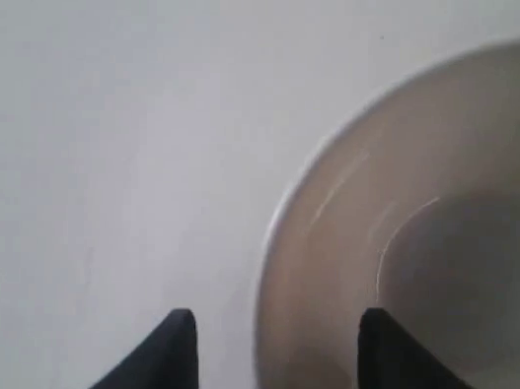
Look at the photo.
Does the end effector need a leftward or rightward shift to align with the small white saucer located at column 431, row 245? Answer in a sentence.
=> In this image, the small white saucer located at column 431, row 245 sits on the gripper's right.
Using the camera on the wrist, should the hand be nudged up or down to point right at the small white saucer located at column 431, row 245? Answer in a sentence.
=> From the wrist cam's viewpoint, getting the tool on the small white saucer located at column 431, row 245 means going up.
